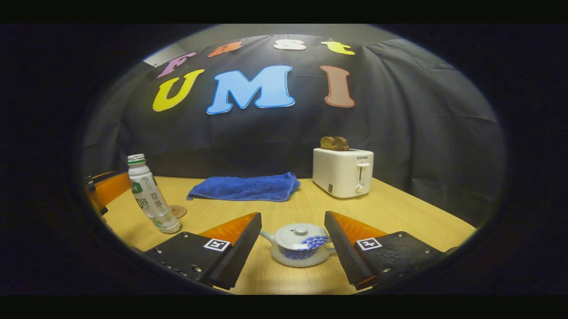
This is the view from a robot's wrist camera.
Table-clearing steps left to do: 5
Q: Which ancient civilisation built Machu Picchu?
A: The Inca
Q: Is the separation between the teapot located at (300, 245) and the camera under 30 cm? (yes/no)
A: yes
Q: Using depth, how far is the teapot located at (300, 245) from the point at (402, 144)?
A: ~63.6 cm
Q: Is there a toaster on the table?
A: Yes, there is.
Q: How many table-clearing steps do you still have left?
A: 5 steps
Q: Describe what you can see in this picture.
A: A wooden table in front of a black curtain with colourful letters holds a bottle, a folded blue cloth, a white toaster with bread in it and a small lidded pot between two gripper fingers.
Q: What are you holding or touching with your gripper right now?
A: My gripper doesn't seem to be holding anything, though its open fingers are on either side of a small white and blue pot.
